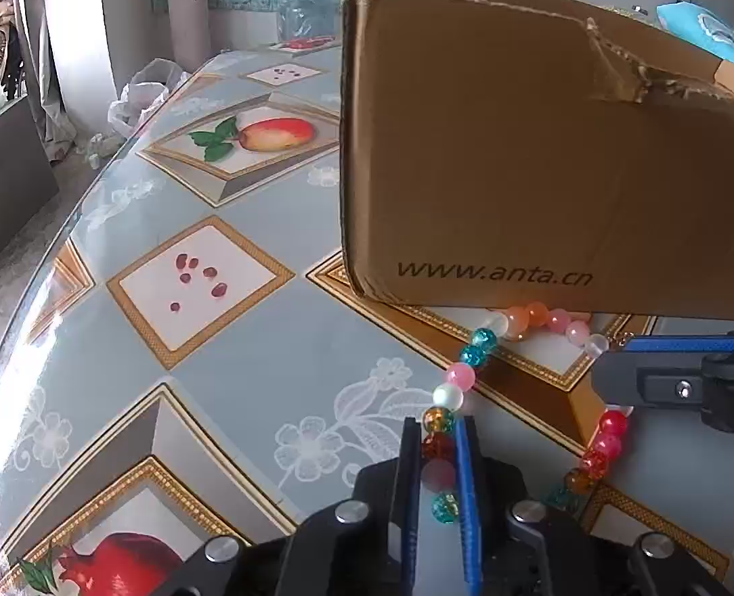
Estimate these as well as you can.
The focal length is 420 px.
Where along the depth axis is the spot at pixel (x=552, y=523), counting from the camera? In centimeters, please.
Approximately 6.5 centimeters
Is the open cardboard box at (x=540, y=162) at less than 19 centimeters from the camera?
Yes
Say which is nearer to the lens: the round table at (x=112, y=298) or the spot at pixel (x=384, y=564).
The spot at pixel (x=384, y=564)
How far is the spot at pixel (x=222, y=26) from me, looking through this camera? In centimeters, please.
Approximately 163.9 centimeters
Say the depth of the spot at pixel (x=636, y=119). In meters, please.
Approximately 0.098 meters
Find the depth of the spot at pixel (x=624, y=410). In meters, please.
Approximately 0.128 meters
